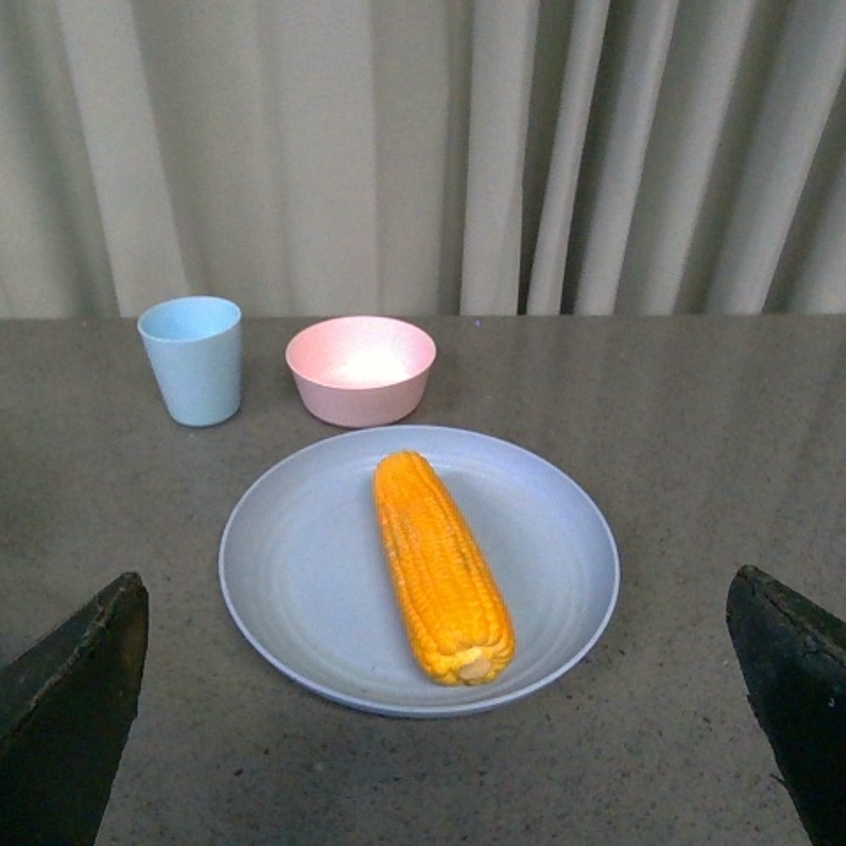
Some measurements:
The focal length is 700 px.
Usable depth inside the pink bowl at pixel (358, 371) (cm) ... 4
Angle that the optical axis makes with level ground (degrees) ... 33
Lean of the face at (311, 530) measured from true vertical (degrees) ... 79
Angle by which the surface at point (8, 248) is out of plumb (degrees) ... 4
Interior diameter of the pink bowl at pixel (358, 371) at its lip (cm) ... 11
